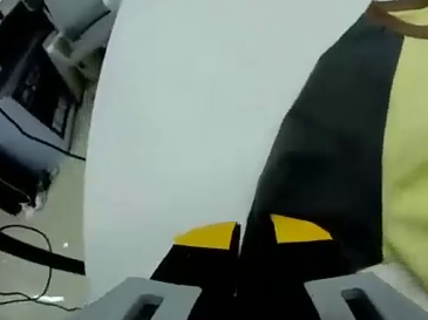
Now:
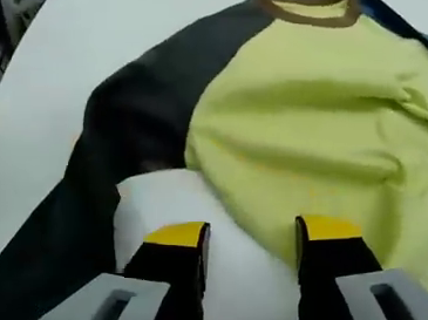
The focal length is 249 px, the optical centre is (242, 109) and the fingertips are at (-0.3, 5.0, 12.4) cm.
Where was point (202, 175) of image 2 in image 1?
[403, 263]
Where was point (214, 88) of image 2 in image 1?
[387, 155]
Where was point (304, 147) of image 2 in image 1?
out of view
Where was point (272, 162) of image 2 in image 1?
out of view
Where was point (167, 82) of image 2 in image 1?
[332, 155]
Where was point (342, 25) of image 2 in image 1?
out of view
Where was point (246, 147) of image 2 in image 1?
out of view
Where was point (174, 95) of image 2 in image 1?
[349, 174]
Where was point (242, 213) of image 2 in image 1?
out of view
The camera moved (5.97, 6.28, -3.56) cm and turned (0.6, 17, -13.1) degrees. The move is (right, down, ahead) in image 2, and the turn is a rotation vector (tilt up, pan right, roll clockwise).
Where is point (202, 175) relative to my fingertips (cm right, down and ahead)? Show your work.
In image 1: (403, 263)
Lens distortion: too large to triangulate
Depth ≈ 15.1 cm
Right of the camera ≈ -2.5 cm
Down from the camera ≈ 4.2 cm
From the fingertips = (right, down, depth) - fingertips = (-2.5, 4.2, 15.1) - (-0.3, 5.0, 12.4) = (-2.2, -0.8, 2.7) cm
Between the fingers? no
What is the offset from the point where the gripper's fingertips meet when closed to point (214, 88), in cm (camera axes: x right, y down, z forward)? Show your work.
In image 1: (387, 155)
Lens distortion: too large to triangulate
Depth ≈ 19.0 cm
Right of the camera = (x - centre x) · depth / focal length = (214 - 242) · 19.0 / 249 = -2.1 cm
Down from the camera = (y - centre y) · depth / focal length = (88 - 109) · 19.0 / 249 = -1.6 cm
From the fingertips = (right, down, depth) - fingertips = (-2.1, -1.6, 19.0) - (-0.3, 5.0, 12.4) = (-1.8, -6.6, 6.6) cm
Between the fingers? no
